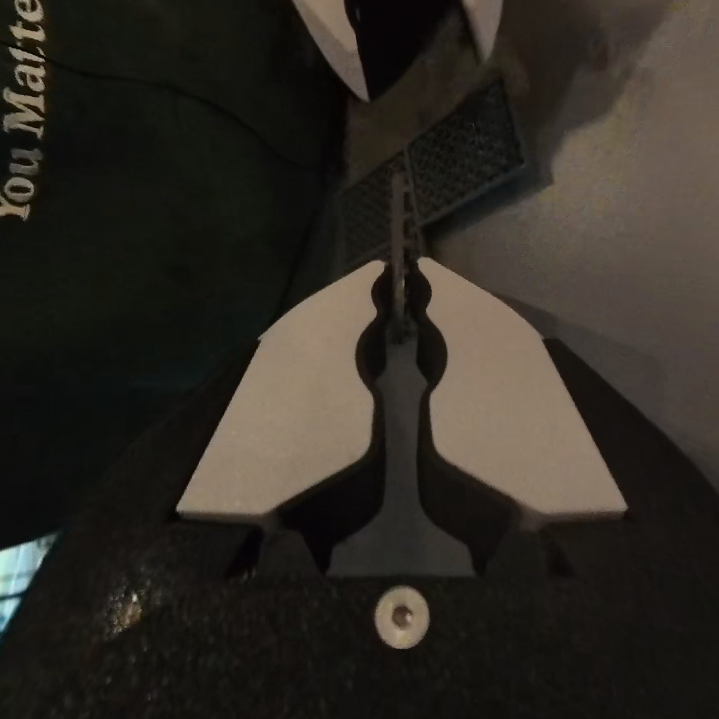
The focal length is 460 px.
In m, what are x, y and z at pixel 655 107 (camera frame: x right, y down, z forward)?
(0.108, -0.091, 0.146)

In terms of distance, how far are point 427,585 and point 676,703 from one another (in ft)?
0.08

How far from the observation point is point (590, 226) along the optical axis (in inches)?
6.46

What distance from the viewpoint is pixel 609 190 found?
15.8cm

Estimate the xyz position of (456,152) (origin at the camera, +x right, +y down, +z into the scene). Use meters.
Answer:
(0.047, -0.100, 0.205)

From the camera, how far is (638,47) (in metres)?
0.15

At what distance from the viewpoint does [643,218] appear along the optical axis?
14.9 cm

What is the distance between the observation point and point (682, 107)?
13.9 cm

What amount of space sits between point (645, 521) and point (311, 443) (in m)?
0.05

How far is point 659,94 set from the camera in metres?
0.14

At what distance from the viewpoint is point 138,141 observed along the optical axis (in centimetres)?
26.1

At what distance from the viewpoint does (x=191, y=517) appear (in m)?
0.07

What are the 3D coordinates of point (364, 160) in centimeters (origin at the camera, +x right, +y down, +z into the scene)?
(0.5, -13.1, 28.5)

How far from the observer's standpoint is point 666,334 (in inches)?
5.62

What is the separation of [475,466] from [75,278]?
0.892ft

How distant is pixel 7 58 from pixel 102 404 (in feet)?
0.64
